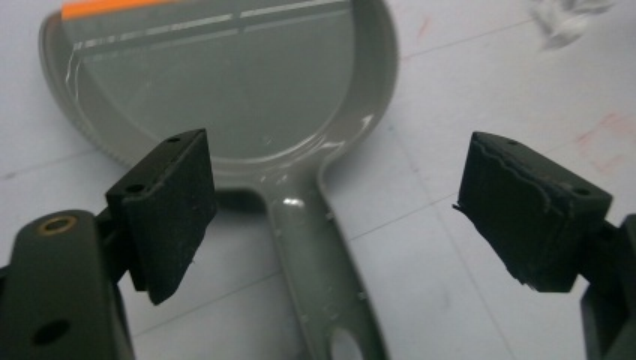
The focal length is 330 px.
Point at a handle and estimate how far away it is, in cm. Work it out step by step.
Location: (338, 326)
Edges: (288, 282), (352, 261)
Span in pixels = √((352 - 288)² + (282 - 261)²) = 67 px
Actual span ≈ 3.4 cm
Depth = focal length · actual span / span in pixels = 330 · 3.4 / 67 = 16.7 cm
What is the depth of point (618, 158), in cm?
20.9
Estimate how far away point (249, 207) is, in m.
0.168
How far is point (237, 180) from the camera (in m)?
0.171
